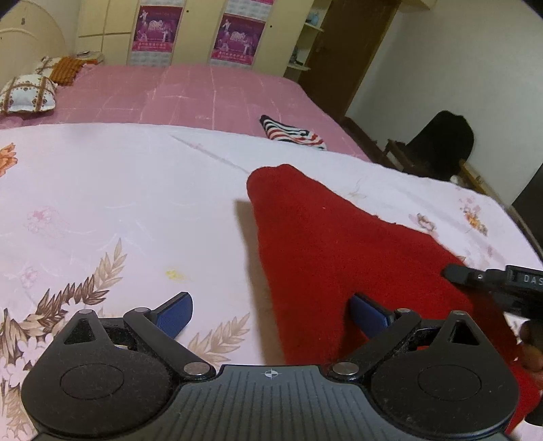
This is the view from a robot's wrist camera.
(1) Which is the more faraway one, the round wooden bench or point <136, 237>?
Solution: I can't see the round wooden bench here.
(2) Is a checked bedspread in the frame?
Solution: No
(3) Where in the image do you see the floral bedsheet, and how far from the camera (in feet)?
Solution: <119, 190>, 0.7 feet
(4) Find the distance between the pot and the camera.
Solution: No pot in view, so I can't say.
(5) Guess how far point <289, 37> is from the lens.
Solution: The camera is 5.9 feet from point <289, 37>.
(6) Point to a pink bedspread.
Solution: <170, 95>
(7) Find the dark chair and give the pixel.
Solution: <441, 146>
